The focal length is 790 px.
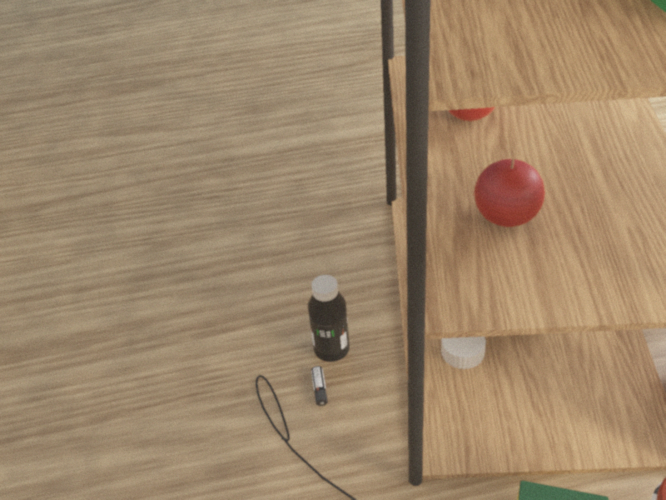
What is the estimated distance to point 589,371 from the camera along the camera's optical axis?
0.942 meters

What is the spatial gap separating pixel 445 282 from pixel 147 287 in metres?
0.519

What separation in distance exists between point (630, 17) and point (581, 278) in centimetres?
24.3

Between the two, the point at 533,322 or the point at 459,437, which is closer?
the point at 533,322

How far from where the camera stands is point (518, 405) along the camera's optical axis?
0.915 m

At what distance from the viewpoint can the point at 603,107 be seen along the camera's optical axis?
913mm

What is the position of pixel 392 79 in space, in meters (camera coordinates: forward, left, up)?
(0.986, -0.074, 0.212)

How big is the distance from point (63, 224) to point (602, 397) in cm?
81.0

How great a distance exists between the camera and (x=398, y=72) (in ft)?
3.271

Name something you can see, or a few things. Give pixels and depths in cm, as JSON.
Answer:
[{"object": "cap", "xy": [463, 351], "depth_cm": 94.9}, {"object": "battery", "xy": [319, 386], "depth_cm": 94.7}, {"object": "bottle", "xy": [328, 320], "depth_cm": 93.4}]

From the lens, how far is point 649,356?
0.952 m

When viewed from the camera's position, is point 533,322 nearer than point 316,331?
Yes

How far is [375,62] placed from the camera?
148.6cm

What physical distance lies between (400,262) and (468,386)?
8.75 inches

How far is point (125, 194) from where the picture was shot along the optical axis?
1.256 meters

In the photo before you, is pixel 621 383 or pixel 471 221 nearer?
pixel 471 221

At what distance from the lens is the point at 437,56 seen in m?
0.565

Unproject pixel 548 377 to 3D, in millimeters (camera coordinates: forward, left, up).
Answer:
(940, -255, -151)
